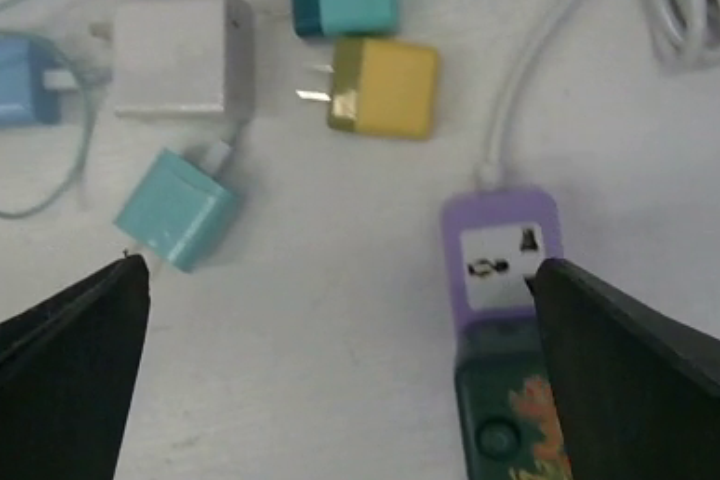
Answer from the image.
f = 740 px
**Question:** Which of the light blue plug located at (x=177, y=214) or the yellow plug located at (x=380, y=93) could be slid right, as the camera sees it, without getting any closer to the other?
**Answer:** the yellow plug

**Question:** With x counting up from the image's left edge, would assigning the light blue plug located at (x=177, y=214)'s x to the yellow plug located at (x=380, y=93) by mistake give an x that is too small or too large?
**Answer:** too small

